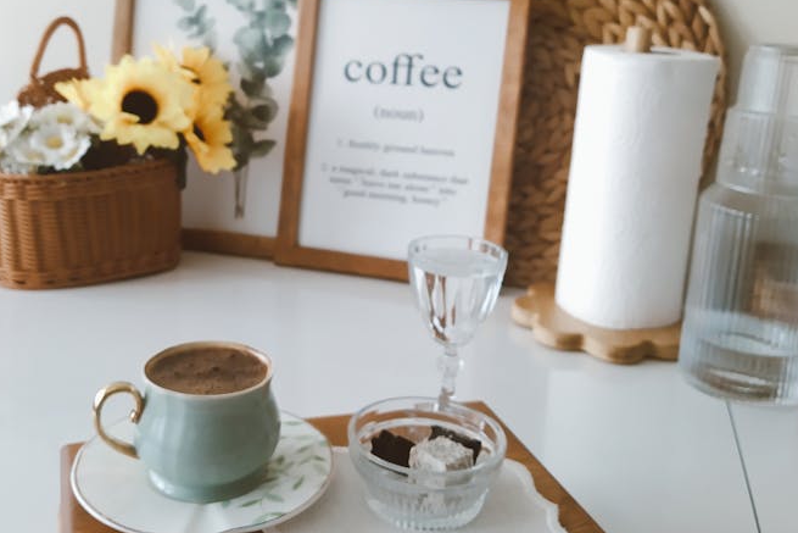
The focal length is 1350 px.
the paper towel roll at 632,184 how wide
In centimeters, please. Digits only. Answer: 10.0
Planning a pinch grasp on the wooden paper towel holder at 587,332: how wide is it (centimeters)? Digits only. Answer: 13.1
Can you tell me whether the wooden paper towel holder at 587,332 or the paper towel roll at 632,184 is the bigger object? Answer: wooden paper towel holder
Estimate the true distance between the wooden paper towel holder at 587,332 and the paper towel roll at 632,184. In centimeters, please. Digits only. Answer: 12.2
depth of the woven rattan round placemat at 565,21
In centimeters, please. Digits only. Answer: 118.8
